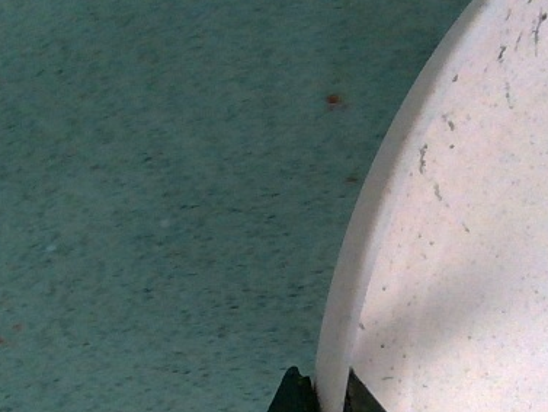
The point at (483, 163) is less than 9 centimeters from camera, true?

nope

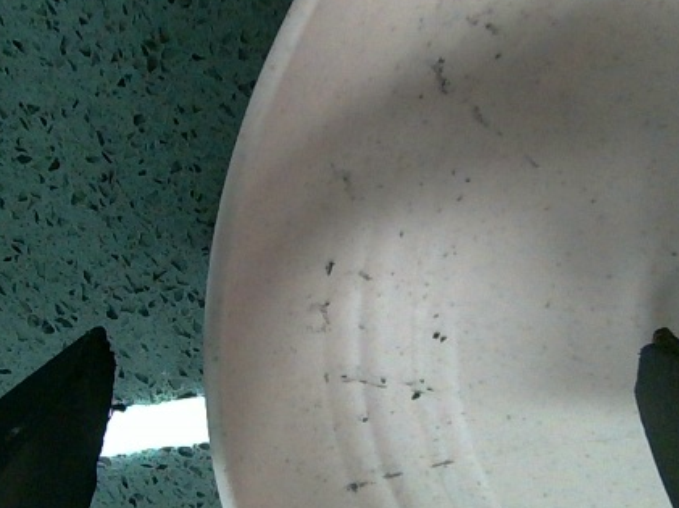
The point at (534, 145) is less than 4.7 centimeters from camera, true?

nope

